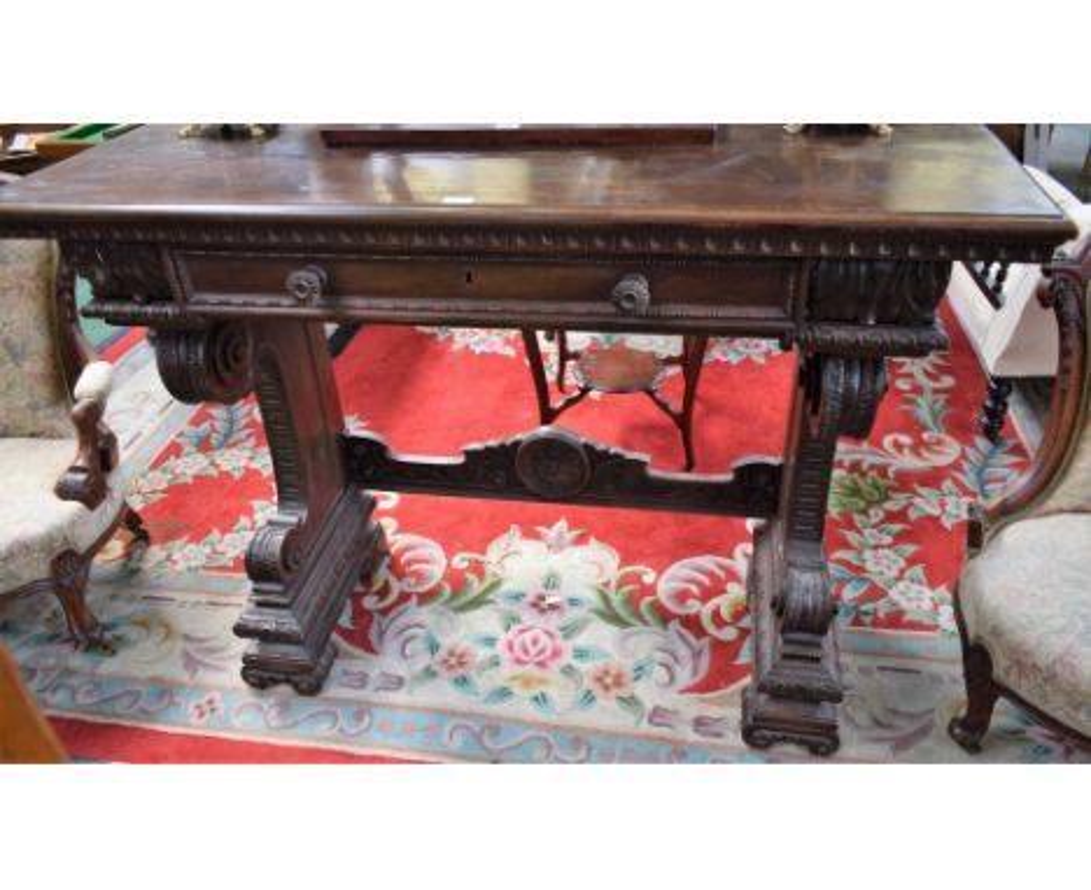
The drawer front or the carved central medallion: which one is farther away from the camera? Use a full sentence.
Of the drawer front and the carved central medallion, the one with the larger depth is the carved central medallion.

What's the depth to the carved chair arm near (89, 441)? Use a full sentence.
The carved chair arm near (89, 441) sits 1.81 meters from the camera.

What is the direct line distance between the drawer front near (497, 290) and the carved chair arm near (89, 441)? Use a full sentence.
The estimated distance from the carved chair arm near (89, 441) to the drawer front near (497, 290) is 0.84 meters.

